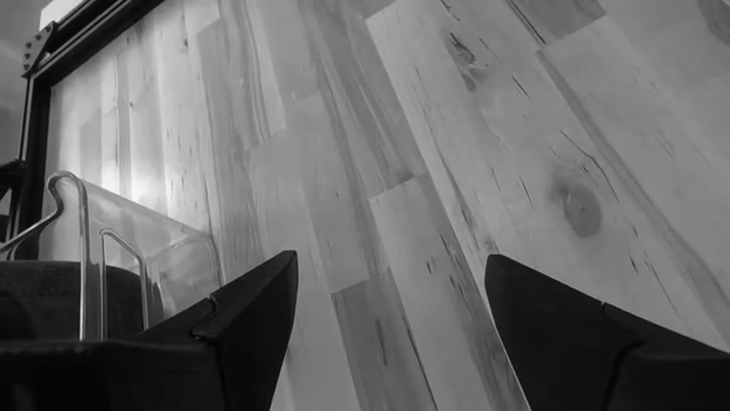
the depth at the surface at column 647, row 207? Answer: 18.2cm
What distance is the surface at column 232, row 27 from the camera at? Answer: 36.6cm
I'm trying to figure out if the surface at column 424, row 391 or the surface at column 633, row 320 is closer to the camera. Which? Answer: The surface at column 633, row 320
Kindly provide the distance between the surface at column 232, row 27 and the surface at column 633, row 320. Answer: 40.4cm
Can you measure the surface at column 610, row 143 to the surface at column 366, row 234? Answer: 14.8cm
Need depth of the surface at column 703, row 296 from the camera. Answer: 16.4cm
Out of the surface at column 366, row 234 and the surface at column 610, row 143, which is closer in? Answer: The surface at column 610, row 143
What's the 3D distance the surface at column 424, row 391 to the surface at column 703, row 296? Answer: 13.9cm
